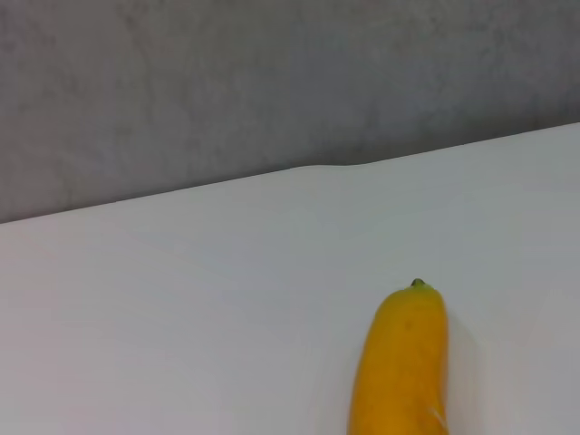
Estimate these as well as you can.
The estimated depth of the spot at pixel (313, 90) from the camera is 494 mm.
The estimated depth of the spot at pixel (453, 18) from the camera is 489 mm.
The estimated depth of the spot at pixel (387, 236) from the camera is 384 mm.
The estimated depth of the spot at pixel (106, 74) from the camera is 460 mm.
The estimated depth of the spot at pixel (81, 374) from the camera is 305 mm.
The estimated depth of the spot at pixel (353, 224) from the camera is 405 mm.
